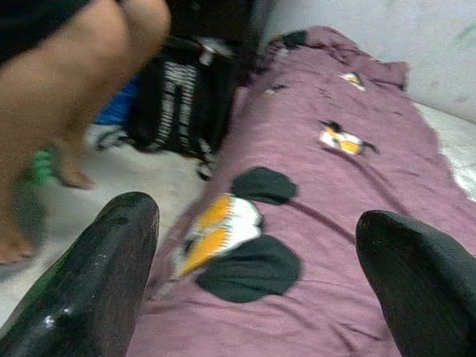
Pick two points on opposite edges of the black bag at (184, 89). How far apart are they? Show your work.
Real span ≈ 36.1 cm
Edge pixels: (167, 149), (198, 42)
Span in the image = √((198 − 167)² + (149 − 42)²) = 111 px
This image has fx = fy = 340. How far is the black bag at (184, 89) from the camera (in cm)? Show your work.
Depth = focal length × real span / span in the image = 340 × 36.1 / 111 = 110.6 cm
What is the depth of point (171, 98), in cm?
107.9
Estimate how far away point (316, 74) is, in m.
0.97
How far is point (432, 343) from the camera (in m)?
0.07
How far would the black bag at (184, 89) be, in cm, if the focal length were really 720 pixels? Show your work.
Depth = focal length × real span / span in the image = 720 × 36.1 / 111 = 234.2 cm
